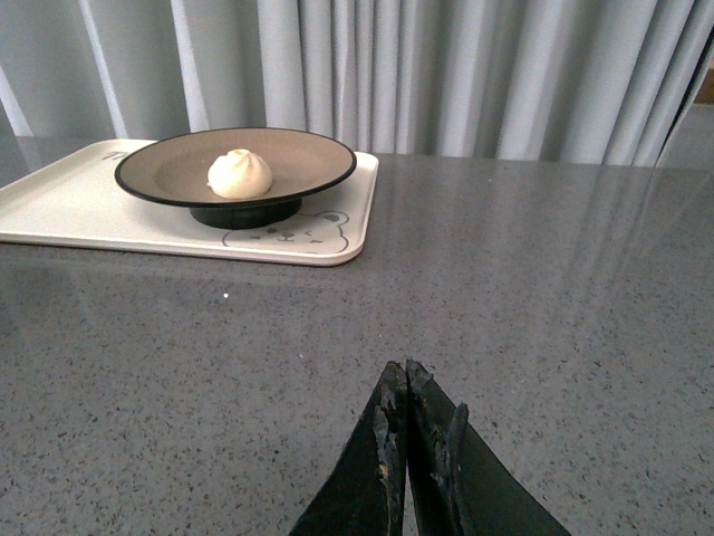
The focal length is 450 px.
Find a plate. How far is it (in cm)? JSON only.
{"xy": [167, 172], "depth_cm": 44.3}
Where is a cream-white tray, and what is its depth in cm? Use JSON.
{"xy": [70, 203], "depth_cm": 46.5}
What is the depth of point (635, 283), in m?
0.356
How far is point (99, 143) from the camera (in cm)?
62.4
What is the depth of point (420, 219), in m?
0.451
